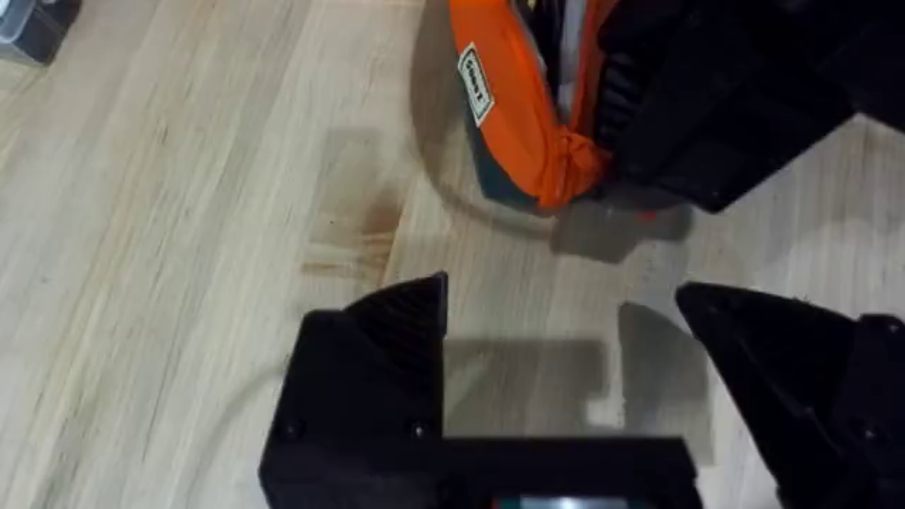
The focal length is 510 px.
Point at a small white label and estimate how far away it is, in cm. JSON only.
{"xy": [470, 62], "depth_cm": 25.9}
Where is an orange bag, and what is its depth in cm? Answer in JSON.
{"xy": [547, 156], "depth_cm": 23.1}
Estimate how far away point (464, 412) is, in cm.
26.5
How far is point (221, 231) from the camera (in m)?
0.288
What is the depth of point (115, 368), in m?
0.271
